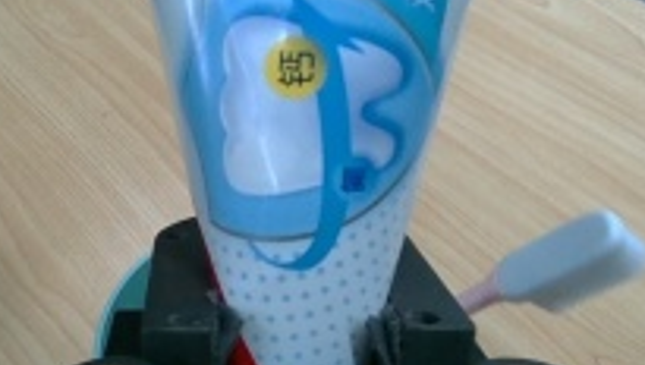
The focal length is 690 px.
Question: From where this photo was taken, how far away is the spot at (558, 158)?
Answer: 37 centimetres

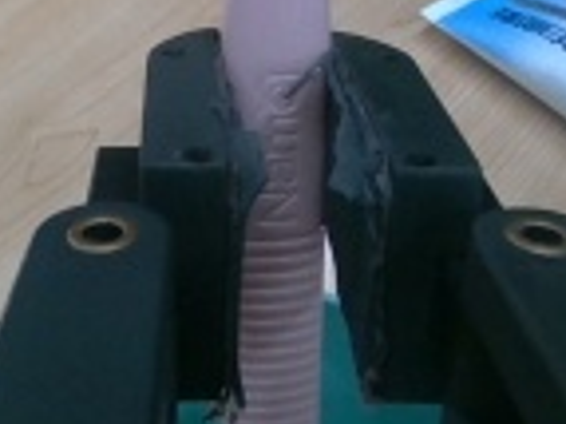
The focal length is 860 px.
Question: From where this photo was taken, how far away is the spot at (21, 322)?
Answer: 6 centimetres

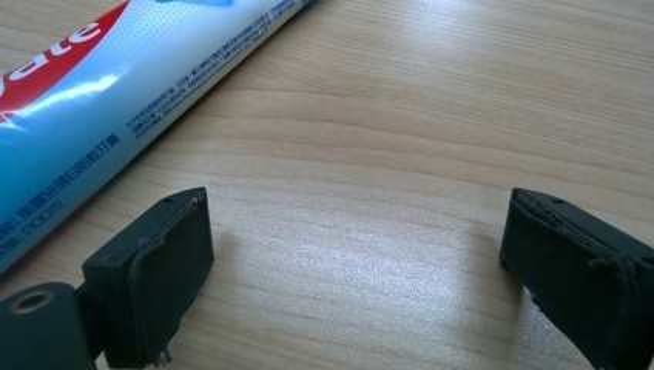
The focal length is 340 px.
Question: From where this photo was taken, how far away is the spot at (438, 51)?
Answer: 14 centimetres

